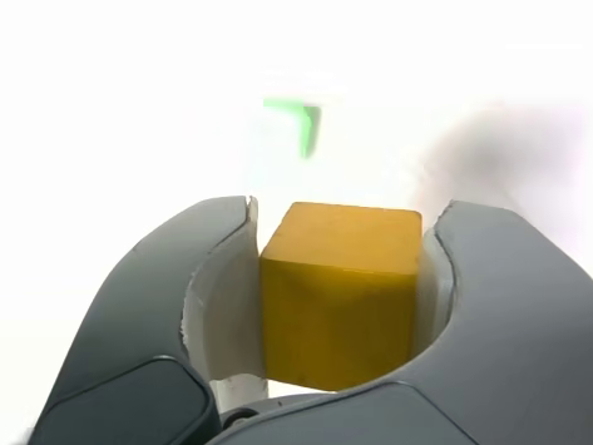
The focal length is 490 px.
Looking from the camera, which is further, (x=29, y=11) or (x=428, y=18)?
(x=29, y=11)

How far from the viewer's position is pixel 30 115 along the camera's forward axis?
1.069 ft

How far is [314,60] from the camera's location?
28.8 centimetres

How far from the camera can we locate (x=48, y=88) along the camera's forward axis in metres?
0.318

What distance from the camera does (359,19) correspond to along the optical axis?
0.911 feet

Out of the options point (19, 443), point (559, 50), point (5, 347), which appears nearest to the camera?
point (559, 50)

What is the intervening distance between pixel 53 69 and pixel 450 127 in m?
0.252

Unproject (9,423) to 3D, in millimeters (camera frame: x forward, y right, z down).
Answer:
(430, -270, 189)

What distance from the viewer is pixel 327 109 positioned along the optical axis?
0.296 m

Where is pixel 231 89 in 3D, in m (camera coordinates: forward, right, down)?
(0.300, -0.040, -0.081)

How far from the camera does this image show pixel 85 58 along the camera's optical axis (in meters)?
0.307

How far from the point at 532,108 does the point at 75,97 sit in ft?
0.910

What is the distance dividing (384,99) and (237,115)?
0.088 metres

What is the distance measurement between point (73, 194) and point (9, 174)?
0.052 m

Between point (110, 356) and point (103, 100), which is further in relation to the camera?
point (103, 100)

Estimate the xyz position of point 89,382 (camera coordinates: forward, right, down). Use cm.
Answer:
(6.9, -3.1, 2.4)

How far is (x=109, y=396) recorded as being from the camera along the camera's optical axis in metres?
0.067

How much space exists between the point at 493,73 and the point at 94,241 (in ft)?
0.923

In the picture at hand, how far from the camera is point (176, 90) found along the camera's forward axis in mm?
306

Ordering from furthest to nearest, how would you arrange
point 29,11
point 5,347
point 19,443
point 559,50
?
1. point 19,443
2. point 5,347
3. point 29,11
4. point 559,50

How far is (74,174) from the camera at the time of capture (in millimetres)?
335

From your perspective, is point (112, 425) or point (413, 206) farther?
point (413, 206)

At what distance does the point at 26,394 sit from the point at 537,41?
1.528 ft
